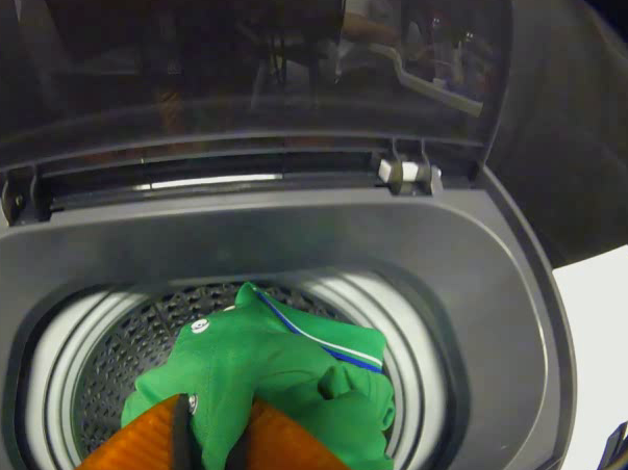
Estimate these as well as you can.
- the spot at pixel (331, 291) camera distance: 9.0 inches.
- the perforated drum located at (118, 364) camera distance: 7.1 inches.
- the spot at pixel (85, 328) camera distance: 7.0 inches.
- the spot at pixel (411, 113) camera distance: 7.5 inches.
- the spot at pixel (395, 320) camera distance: 9.0 inches.
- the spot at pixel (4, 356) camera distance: 5.3 inches.
